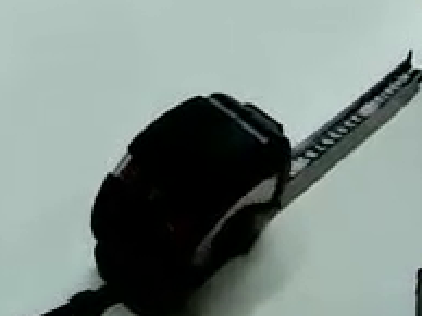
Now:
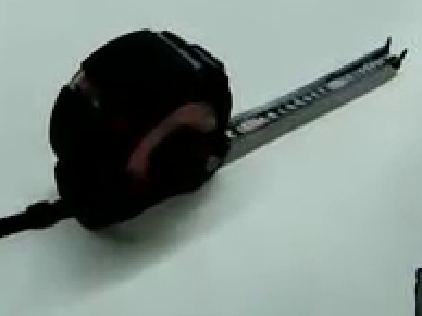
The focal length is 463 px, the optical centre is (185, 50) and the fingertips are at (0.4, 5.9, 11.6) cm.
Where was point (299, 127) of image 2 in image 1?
[338, 162]
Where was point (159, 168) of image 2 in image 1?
[218, 248]
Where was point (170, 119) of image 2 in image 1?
[236, 205]
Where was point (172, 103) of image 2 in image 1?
[240, 188]
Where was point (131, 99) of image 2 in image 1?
[188, 182]
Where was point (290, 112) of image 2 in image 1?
[328, 147]
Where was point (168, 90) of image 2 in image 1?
[231, 171]
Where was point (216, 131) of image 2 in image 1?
[274, 197]
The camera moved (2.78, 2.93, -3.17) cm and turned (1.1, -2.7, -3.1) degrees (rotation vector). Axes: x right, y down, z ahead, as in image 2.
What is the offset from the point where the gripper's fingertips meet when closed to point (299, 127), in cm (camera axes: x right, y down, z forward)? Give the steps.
Match in image 1: (338, 162)
Lens distortion: too large to triangulate
Estimated depth ≈ 29.5 cm
Right of the camera ≈ 7.4 cm
Down from the camera ≈ 5.0 cm
From the fingertips = (right, down, depth) − fingertips = (7.4, 5.0, 29.5) − (0.4, 5.9, 11.6) = (7.0, -0.9, 17.9) cm
Between the fingers? no
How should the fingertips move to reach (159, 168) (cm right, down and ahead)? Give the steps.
Match in image 1: (218, 248)
Lens distortion: too large to triangulate
Estimated depth ≈ 19.8 cm
Right of the camera ≈ -1.1 cm
Down from the camera ≈ 5.2 cm
From the fingertips = (right, down, depth) − fingertips = (-1.1, 5.2, 19.8) − (0.4, 5.9, 11.6) = (-1.5, -0.7, 8.2) cm
Between the fingers? no
